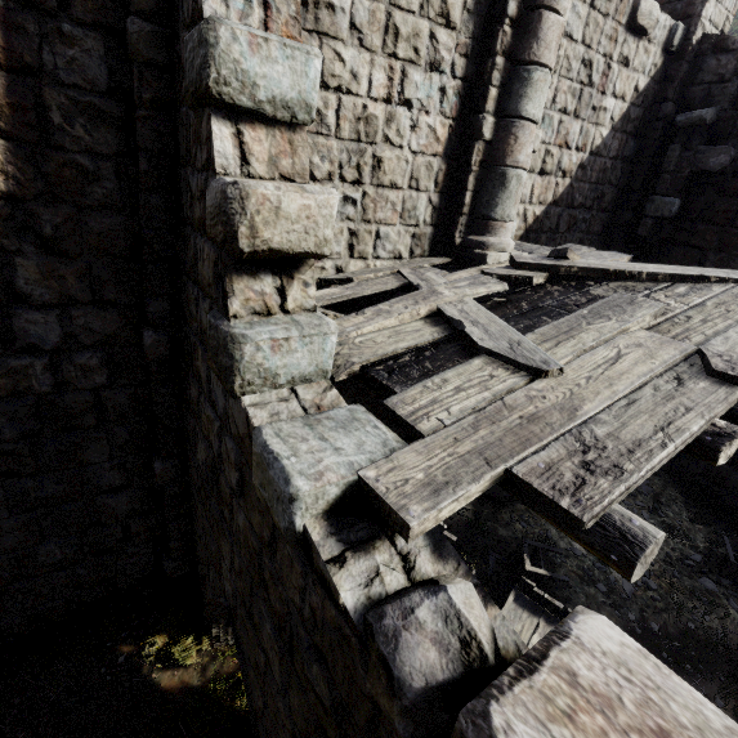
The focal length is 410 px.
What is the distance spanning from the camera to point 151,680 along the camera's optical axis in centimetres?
491

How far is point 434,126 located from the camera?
18.5 feet

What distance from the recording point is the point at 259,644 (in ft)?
10.6

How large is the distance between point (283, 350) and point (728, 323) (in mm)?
4327

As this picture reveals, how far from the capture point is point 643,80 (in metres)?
7.80

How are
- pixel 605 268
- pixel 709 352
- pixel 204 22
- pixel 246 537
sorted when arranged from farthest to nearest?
pixel 605 268 → pixel 709 352 → pixel 246 537 → pixel 204 22

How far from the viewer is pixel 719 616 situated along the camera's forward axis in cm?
644

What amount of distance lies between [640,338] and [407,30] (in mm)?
4425

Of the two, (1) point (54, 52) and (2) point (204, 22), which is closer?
(2) point (204, 22)

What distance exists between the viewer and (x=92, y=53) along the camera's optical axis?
344 cm

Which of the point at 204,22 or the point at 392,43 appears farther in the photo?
the point at 392,43

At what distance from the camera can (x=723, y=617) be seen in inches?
250

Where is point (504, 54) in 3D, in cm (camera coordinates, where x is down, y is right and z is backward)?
(-419, 179, -551)

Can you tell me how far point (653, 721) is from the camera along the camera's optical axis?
4.53 ft

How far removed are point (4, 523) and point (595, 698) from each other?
224 inches

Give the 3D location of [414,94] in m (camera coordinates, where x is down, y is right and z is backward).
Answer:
(-3.52, 0.57, -5.29)

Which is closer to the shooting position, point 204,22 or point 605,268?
point 204,22

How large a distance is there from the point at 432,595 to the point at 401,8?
597 centimetres

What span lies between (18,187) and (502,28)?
19.1 ft

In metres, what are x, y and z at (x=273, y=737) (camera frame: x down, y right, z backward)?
(2.90, -0.75, -3.24)

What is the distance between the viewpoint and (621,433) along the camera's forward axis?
2632 millimetres

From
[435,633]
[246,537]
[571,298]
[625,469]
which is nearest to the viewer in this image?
[435,633]

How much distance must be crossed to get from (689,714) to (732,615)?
7.32 meters
